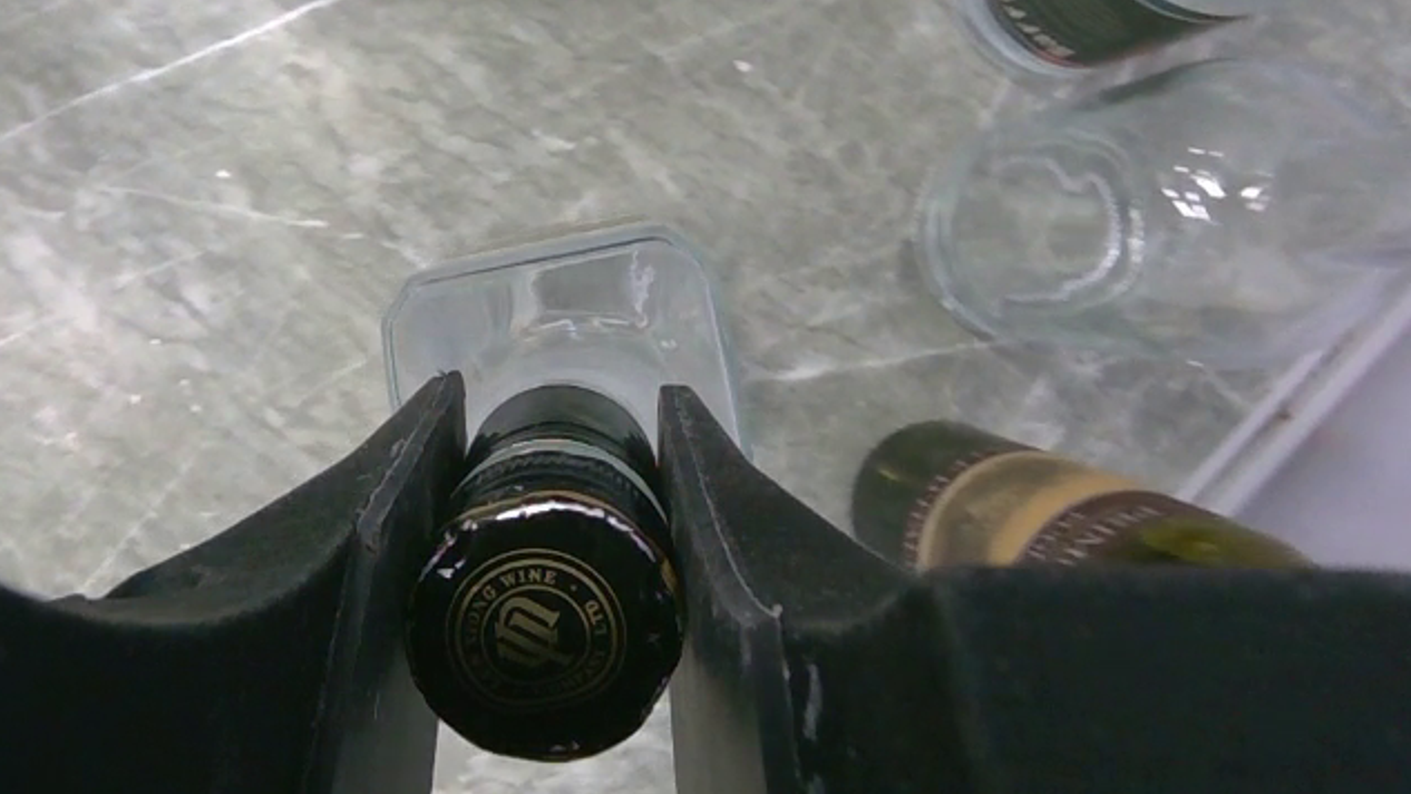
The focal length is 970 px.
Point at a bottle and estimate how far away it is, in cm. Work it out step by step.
Position in the image: (1189, 221)
Edge pixels: (1222, 61), (1222, 366)
Size in pixels = 366 - 61 = 305 px
Real size ≈ 9.1 cm
Depth = focal length × real size / size in pixels = 970 × 9.1 / 305 = 28.9 cm
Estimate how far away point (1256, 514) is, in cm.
44.3
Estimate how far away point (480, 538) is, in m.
0.085
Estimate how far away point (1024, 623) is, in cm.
3.3
